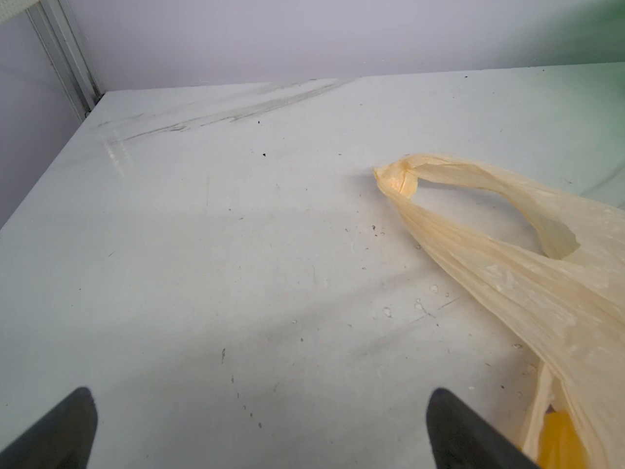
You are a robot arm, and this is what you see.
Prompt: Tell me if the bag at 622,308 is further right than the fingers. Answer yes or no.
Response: yes

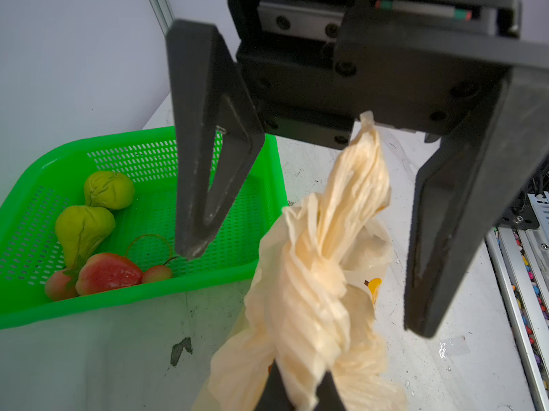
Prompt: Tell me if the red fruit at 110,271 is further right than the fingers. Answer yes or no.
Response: no

